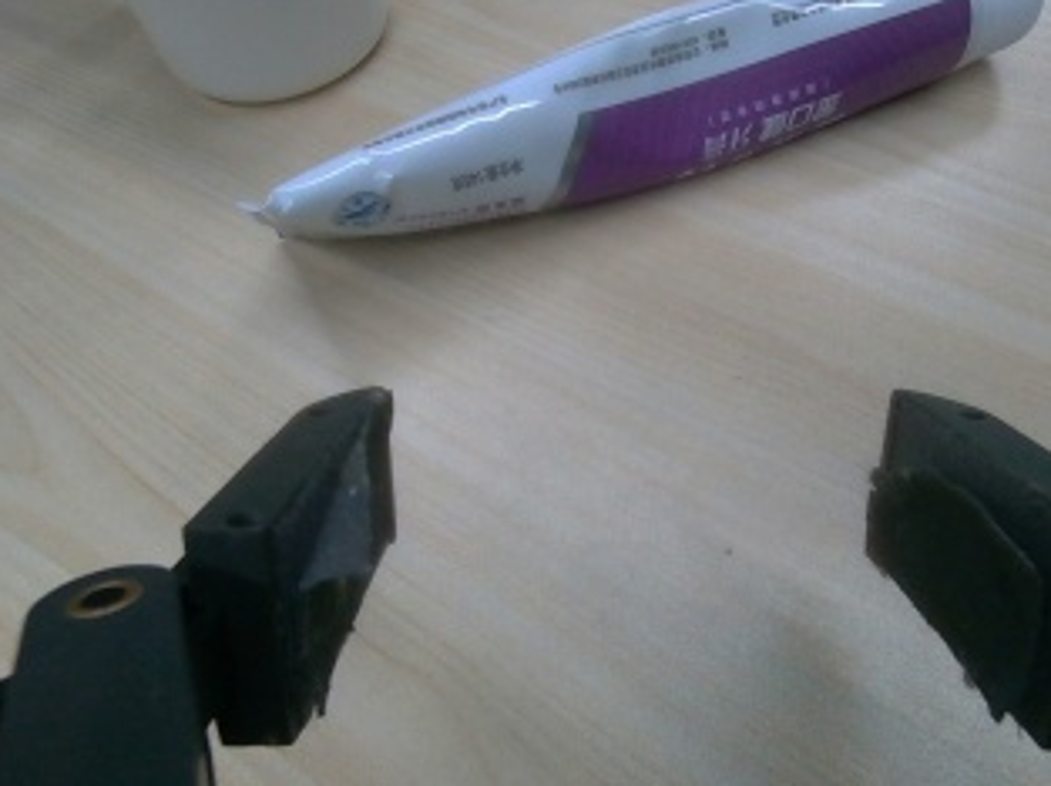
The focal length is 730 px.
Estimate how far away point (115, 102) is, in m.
0.226
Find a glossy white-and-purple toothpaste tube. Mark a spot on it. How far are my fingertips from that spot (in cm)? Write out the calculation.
Where the fingertips would meet: at (623, 425), depth ≈ 11.2 cm
Glossy white-and-purple toothpaste tube: at (663, 115), depth ≈ 16.7 cm
Forward = object depth − fingertip depth = 16.7 − 11.2 = 5.5 cm
Right of the fingertips ≈ 1.3 cm
Down from the fingertips ≈ -6.7 cm
Straight-line distance = √(forward² + right² + down²) = √(5.5² + 1.3² + (-6.7)²) = 8.8 cm
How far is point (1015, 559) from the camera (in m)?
0.068
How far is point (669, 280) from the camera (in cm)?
16.9
